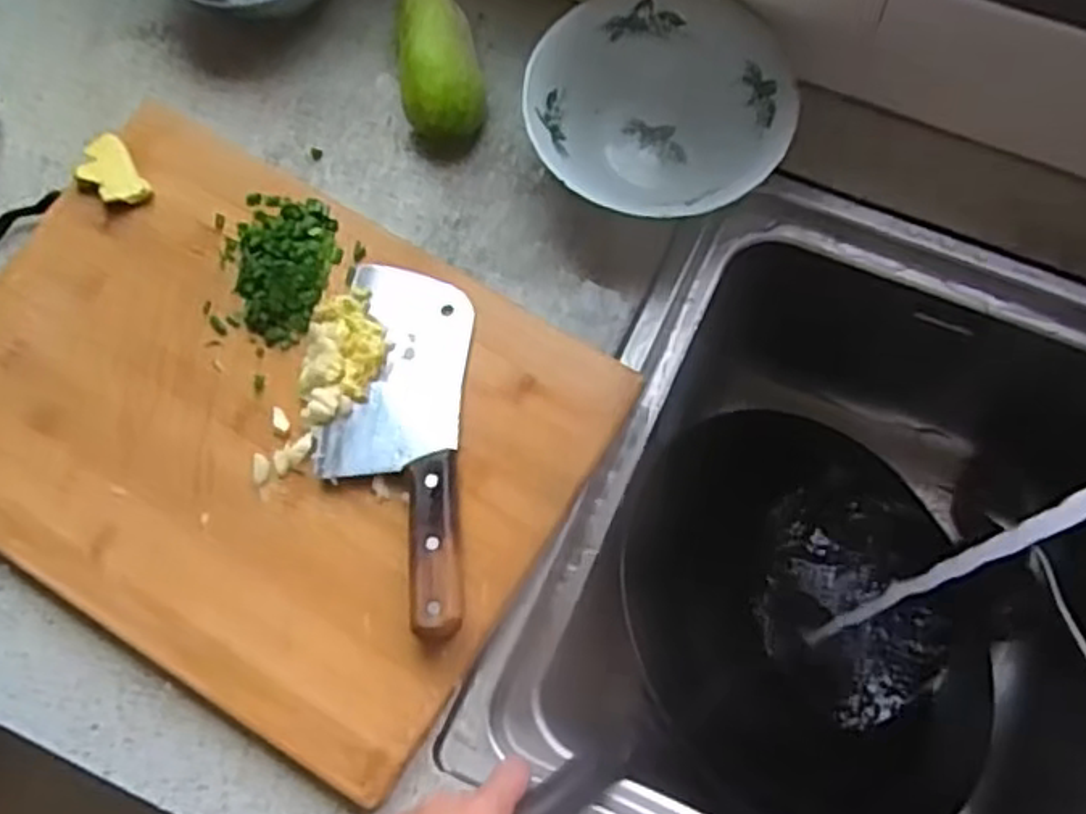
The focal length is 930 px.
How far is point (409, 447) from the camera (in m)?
0.533
